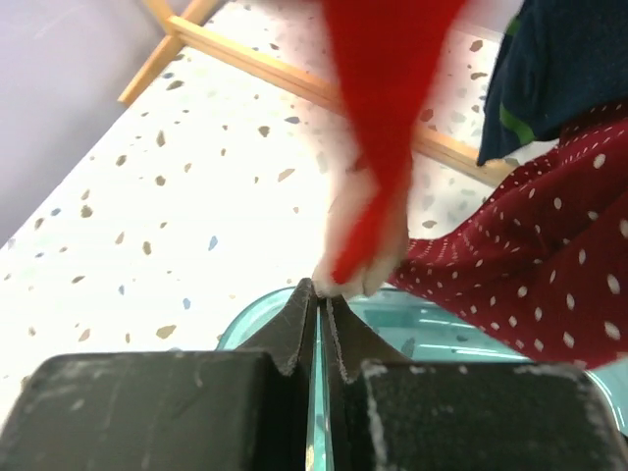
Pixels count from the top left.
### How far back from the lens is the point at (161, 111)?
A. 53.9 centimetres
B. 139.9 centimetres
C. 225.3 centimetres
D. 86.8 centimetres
A.

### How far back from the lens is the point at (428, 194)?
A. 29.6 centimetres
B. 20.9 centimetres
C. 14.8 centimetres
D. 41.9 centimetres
D.

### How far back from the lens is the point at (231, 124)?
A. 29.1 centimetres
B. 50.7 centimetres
B.

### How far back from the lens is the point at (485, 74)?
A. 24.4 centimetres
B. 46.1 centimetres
B.

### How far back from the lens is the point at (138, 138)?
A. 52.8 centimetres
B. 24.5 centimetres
A.

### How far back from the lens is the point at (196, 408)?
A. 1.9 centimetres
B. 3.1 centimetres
B.

